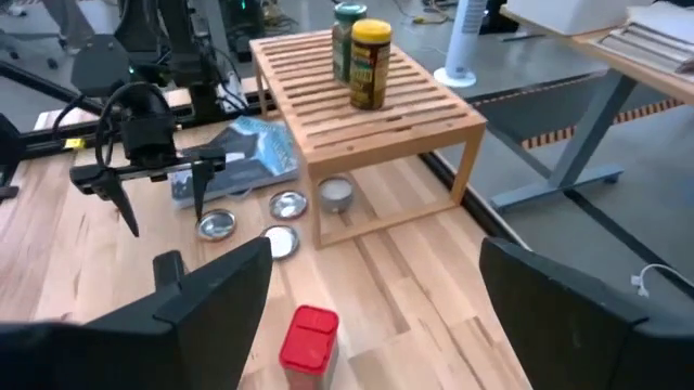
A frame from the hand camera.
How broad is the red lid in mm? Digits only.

45

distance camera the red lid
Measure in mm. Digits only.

348

